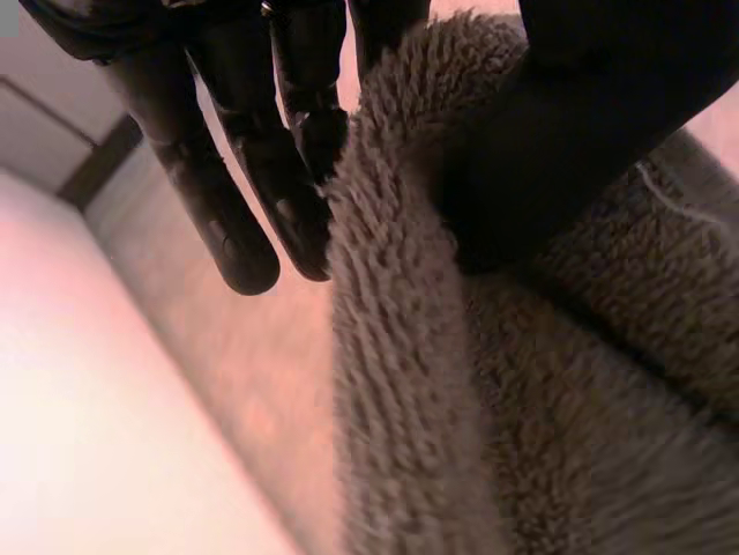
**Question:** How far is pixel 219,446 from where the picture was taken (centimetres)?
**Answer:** I'd estimate 65.9cm.

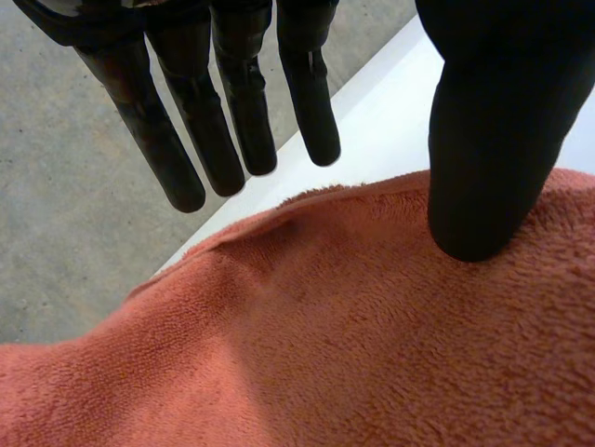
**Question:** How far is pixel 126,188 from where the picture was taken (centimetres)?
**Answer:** I'd estimate 45.4cm.

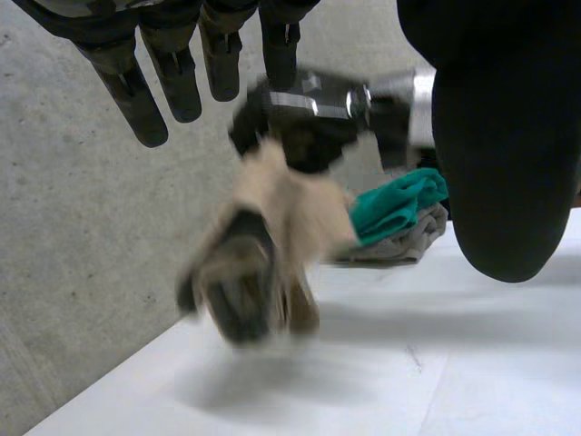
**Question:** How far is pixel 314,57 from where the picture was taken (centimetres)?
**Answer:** I'd estimate 119.8cm.

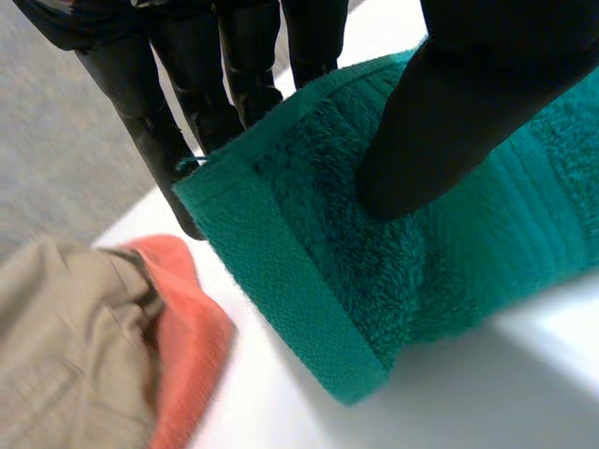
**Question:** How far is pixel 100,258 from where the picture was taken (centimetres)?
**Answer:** I'd estimate 27.7cm.

